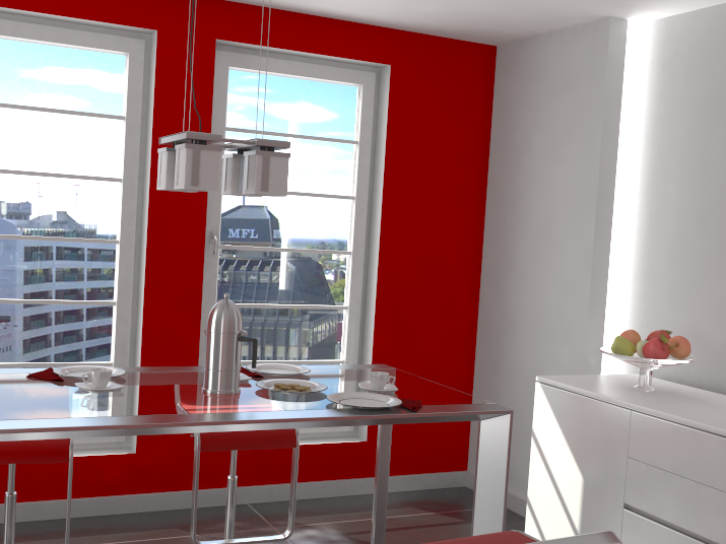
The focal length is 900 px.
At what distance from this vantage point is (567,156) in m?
4.67

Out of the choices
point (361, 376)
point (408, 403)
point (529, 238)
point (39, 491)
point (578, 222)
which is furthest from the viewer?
point (529, 238)

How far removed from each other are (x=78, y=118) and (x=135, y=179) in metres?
0.40

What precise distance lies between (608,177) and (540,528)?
5.66 feet

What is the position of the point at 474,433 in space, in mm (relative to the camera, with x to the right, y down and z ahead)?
(658, 956, 5340)

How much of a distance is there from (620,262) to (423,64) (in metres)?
1.54

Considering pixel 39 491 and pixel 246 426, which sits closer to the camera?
pixel 246 426

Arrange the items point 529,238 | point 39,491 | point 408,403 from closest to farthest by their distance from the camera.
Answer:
point 408,403 < point 39,491 < point 529,238

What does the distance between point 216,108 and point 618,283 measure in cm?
225

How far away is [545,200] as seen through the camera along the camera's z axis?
4818 mm

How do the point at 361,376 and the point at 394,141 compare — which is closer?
the point at 361,376

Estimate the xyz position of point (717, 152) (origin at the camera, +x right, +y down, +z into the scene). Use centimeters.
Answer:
(159, -53, 408)

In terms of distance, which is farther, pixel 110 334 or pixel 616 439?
pixel 110 334

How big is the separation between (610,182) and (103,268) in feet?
8.41

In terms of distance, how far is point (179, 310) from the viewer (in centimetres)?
453

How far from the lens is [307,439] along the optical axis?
16.4 feet

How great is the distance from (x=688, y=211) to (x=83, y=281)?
9.58ft

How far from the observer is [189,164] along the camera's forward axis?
2.40 meters

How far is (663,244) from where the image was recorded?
435 centimetres

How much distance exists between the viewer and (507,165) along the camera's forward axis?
202 inches

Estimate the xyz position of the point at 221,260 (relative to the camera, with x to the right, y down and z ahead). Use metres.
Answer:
(-0.75, -0.06, 4.74)

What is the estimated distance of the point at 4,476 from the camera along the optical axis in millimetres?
4211

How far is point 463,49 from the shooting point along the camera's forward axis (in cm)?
517
